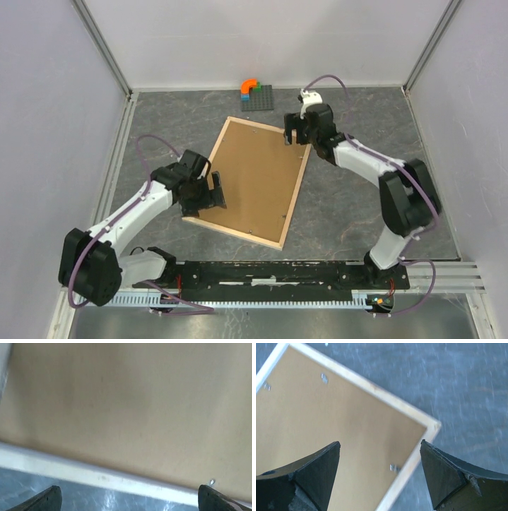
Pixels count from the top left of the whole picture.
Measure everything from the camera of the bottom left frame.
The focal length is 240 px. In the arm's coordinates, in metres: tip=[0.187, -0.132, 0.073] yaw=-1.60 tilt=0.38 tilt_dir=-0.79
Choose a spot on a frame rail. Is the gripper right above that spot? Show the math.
Frame rail: pixel (77, 470)
Spot straight below the gripper: (108, 441)
Offset right in the image: about -0.029 m
Offset up in the image: about -0.022 m
Image right, in the arm's axes = (cos(yaw), sin(yaw)) = (cos(-1.60), sin(-1.60)) = (-0.029, -1.000)
Image up, in the arm's axes = (-sin(yaw), cos(yaw)) = (1.000, -0.029)
Move = offset right * image right + offset up * image up = -0.029 * (-0.029, -1.000) + (-0.022) * (1.000, -0.029) = (-0.021, 0.030) m
New position = tip + move = (0.187, -0.132) + (-0.021, 0.030) = (0.166, -0.102) m
Length of the move = sqrt((-0.021)^2 + 0.030^2) = 0.037 m
Lined up (within 0.02 m)? 0.037 >= 0.02, so no
